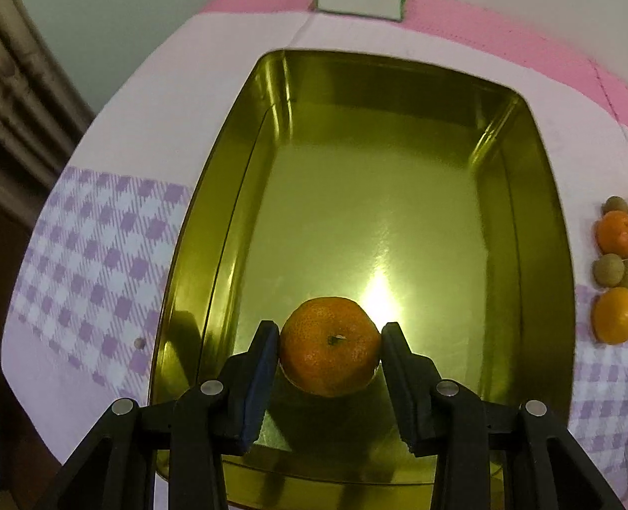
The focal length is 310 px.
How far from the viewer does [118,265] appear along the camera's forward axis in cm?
16.8

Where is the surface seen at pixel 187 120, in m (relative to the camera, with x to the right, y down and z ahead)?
(-0.099, -0.102, 0.206)

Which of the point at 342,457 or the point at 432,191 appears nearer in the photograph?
the point at 342,457

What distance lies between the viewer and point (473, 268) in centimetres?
15.9

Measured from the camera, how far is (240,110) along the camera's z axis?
0.150 m

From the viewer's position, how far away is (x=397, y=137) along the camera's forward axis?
190mm

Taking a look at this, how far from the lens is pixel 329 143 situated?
0.190 meters

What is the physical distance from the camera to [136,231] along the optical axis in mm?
175

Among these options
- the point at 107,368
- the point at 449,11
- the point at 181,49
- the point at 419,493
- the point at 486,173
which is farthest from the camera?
the point at 449,11

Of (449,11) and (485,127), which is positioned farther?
(449,11)

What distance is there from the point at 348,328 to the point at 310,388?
0.092 ft

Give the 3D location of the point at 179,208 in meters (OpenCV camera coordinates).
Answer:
(-0.084, -0.029, 0.178)

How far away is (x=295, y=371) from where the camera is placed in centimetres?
10.9

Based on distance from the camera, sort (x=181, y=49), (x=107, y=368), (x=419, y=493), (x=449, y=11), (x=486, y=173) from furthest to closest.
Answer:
(x=449, y=11) > (x=181, y=49) > (x=486, y=173) > (x=107, y=368) > (x=419, y=493)

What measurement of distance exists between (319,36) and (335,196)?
18.7 centimetres

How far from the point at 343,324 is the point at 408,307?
58 mm

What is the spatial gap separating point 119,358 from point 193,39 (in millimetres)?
314

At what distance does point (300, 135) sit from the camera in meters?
0.193

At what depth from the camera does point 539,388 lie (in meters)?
0.113

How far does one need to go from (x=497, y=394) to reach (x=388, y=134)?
0.176 meters

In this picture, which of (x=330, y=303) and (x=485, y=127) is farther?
(x=485, y=127)

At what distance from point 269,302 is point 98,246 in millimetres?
130

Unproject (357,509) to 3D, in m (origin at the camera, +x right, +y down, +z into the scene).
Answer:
(0.020, 0.129, 0.115)
